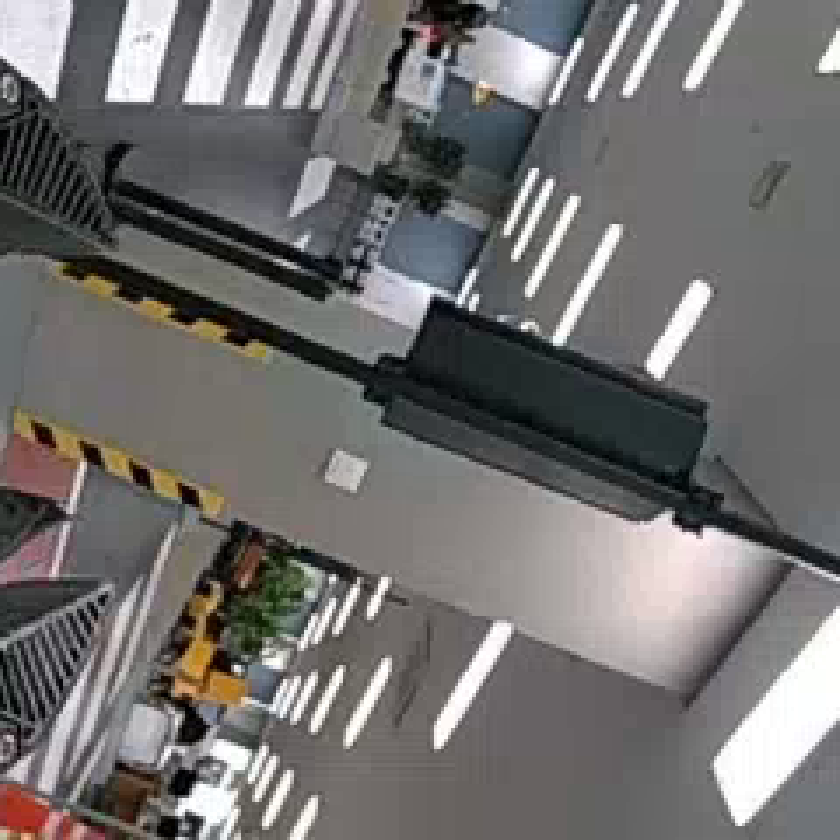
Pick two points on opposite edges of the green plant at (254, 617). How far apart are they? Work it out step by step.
Actual size ≈ 141.7 cm
Endpoints: (231, 647), (297, 565)
Size in the image = √((297 - 231)² + (647 - 565)²) = 105 px
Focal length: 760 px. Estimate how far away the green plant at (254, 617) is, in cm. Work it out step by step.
Distance from the camera = focal length × actual size / size in the image = 760 × 141.7 / 105 = 1025.6 cm
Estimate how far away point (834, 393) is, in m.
2.703
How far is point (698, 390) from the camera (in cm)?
377.3
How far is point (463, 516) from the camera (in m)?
2.601
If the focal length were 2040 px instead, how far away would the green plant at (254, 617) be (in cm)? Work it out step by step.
Distance from the camera = focal length × actual size / size in the image = 2040 × 141.7 / 105 = 2753.0 cm
